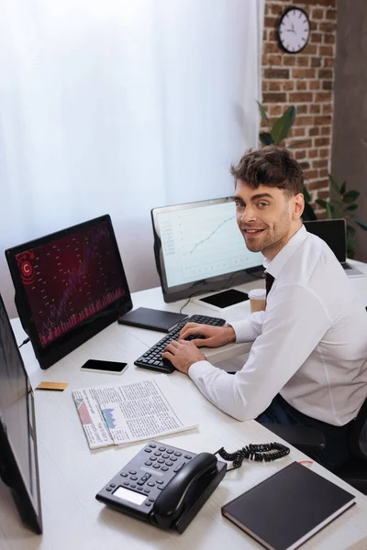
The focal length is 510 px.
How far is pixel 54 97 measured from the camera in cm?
238

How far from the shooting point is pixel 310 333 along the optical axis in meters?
1.32

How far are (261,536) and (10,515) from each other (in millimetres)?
493

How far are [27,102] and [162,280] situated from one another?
40.8 inches

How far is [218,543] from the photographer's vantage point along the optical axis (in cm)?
92

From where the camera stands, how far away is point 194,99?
9.23ft

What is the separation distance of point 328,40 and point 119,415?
314 centimetres

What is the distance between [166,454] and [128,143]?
73.6 inches

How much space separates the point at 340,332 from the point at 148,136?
168 centimetres

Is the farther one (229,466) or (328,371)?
(328,371)

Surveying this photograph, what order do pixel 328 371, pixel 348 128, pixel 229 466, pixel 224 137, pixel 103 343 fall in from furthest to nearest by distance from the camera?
pixel 348 128 > pixel 224 137 > pixel 103 343 > pixel 328 371 > pixel 229 466

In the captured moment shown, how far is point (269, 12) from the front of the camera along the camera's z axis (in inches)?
123

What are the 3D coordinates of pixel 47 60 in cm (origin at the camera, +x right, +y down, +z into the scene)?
(-63, -99, 233)

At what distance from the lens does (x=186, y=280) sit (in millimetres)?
2295

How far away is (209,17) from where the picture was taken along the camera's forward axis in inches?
109

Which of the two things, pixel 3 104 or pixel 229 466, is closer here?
pixel 229 466

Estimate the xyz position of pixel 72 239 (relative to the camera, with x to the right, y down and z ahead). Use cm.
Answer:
(-40, -13, 180)

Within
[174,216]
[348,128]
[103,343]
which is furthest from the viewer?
[348,128]

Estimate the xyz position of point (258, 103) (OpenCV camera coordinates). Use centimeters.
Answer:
(44, -102, 301)

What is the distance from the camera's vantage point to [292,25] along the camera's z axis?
3232 mm

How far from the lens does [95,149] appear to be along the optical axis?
2.54 meters

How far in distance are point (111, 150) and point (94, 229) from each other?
0.81 m

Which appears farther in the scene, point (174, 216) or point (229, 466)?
point (174, 216)
